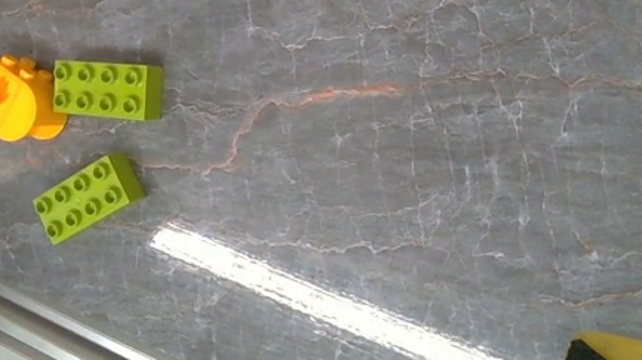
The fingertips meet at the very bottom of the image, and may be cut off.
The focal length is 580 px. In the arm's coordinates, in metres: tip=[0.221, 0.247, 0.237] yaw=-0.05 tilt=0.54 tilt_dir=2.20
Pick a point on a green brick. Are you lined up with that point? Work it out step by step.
Green brick: at (91, 196)
Going straight down, the gripper lands at: (421, 191)
Gap right in the picture: about -0.189 m
Gap up in the picture: about -0.008 m
Picture right, in the arm's axes = (cos(yaw), sin(yaw)) = (cos(-0.05), sin(-0.05)) = (0.999, -0.050)
Picture up, in the arm's axes = (-sin(yaw), cos(yaw)) = (0.050, 0.999)
Move = gap right * picture right + gap up * picture up = -0.189 * (0.999, -0.050) + (-0.008) * (0.050, 0.999) = (-0.189, 0.001) m
New position = tip + move = (0.221, 0.247) + (-0.189, 0.001) = (0.032, 0.248) m
Length of the move = sqrt((-0.189)^2 + 0.001^2) = 0.189 m
Lined up (within 0.02 m)? 0.189 >= 0.02, so no
